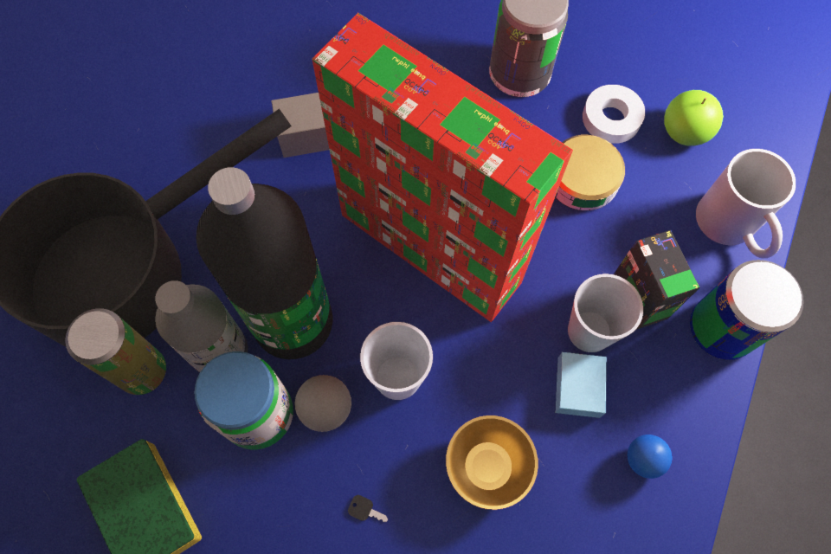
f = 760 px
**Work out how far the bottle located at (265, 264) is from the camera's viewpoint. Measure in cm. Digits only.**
58.7

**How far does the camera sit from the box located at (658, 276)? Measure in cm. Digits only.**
74.2

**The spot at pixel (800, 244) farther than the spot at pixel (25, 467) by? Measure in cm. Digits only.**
106.9

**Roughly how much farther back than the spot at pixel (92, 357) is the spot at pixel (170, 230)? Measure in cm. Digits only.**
19.2

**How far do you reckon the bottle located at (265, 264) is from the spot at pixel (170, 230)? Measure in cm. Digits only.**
32.6

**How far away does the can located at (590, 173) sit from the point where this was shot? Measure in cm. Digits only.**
85.6

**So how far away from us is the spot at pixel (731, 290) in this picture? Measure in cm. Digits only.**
72.7

